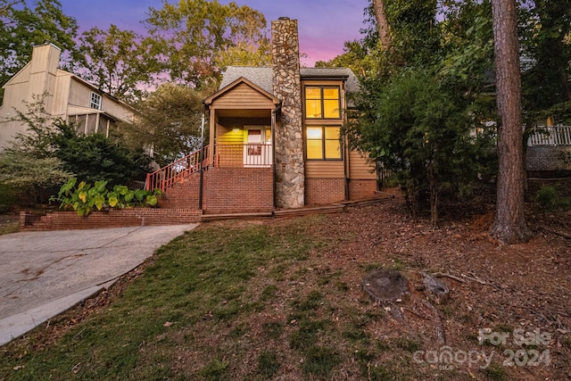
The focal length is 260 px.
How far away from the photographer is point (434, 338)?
7.98 ft

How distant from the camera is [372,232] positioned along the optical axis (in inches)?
225

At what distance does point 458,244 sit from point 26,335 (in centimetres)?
608

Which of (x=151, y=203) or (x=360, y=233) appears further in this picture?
(x=151, y=203)

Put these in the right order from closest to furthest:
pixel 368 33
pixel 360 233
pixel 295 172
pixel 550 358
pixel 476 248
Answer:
pixel 550 358 → pixel 476 248 → pixel 360 233 → pixel 295 172 → pixel 368 33

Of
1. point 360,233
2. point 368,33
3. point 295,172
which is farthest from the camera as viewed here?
point 368,33

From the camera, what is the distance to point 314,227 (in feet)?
22.0

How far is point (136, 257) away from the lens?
5.29 m

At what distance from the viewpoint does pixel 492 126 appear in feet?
16.6

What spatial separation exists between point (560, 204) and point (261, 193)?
24.4 ft

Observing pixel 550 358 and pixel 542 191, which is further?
pixel 542 191

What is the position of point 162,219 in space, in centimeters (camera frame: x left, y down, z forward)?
(389, 93, 830)

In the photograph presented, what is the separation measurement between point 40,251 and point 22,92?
15.8 m

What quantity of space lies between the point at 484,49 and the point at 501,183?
10.3 feet

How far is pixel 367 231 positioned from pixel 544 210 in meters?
3.37

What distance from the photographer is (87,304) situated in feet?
12.1

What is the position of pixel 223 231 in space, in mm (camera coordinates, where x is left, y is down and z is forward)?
(1657, 1097, 7000)

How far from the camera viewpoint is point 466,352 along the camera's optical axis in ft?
7.49

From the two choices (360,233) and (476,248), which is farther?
(360,233)

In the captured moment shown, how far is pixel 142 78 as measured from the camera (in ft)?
74.5

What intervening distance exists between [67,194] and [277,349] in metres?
9.46

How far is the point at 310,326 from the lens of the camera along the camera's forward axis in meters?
2.74

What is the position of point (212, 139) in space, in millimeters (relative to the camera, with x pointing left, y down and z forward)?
(2761, -1931, 9945)
